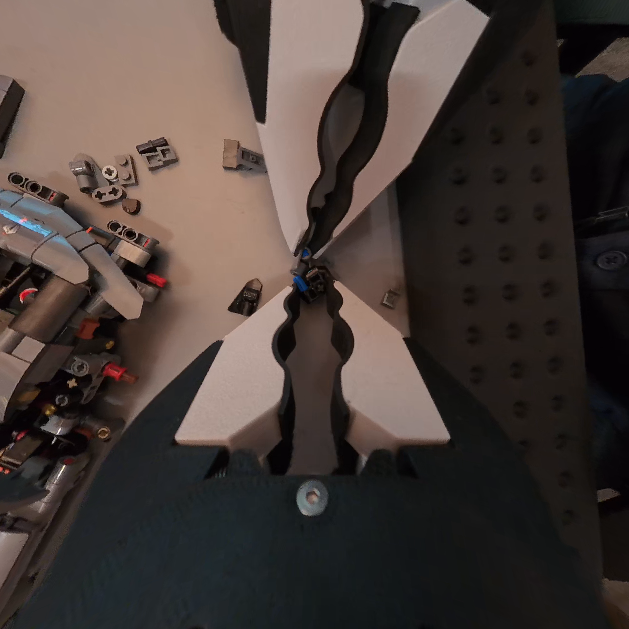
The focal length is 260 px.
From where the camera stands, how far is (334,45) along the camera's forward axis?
7.5 centimetres

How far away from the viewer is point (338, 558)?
0.042 meters

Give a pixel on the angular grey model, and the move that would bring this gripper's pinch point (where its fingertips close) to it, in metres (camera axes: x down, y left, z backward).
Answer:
[51, 265], offset (-0.004, 0.105, 0.047)

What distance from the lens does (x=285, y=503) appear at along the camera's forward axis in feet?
0.159

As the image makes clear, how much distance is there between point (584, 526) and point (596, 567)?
0.025 meters

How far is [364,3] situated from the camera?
0.070m

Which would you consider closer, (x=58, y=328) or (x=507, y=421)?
(x=58, y=328)

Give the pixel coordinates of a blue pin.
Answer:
(299, 283)

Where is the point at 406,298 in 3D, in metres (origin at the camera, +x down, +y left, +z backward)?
(-0.010, -0.057, -0.163)

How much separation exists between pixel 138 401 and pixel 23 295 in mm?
72

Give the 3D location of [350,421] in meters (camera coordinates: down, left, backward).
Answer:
(0.028, -0.009, -0.069)

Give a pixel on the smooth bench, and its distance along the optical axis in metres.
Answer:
(119, 67), 0.147 metres

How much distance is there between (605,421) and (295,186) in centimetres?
36.5

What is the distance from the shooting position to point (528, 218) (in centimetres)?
14.7

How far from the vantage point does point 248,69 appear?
0.248 feet

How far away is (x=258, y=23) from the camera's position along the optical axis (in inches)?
2.71

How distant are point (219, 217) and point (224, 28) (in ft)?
0.284

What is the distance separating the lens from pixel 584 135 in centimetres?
24.1

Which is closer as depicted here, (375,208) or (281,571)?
(281,571)

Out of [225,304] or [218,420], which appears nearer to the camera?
[218,420]
